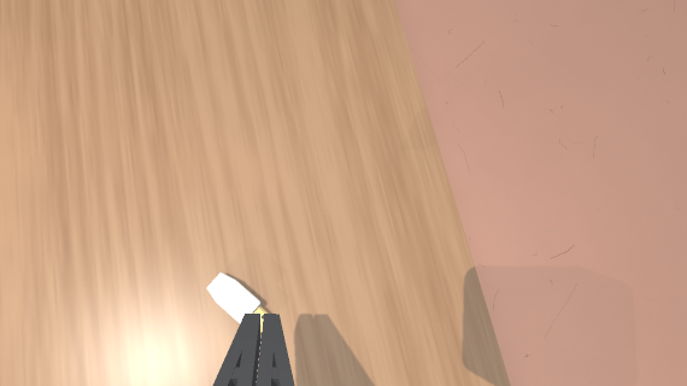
**Looking at the image, how far left or right of the fingertips is the plug seen at [235, 298] in inches? Number only. Count left as positive.**
+0.5

**Check: the surface at [29, 300] lies to the left of the end effector? Reply YES or NO.**
YES

**what's the forward distance to the plug seen at [235, 298] from the fingertips along the gripper's pointing direction
Give it in inches. Number only.**
1.3

**What lateral correction lines the TCP up with the surface at [359, 321] in inches? Number only. Use signs: + is left.**
-1.3

**What's the z-distance of the surface at [359, 321] from the camera in inches? Number only.**
6.7

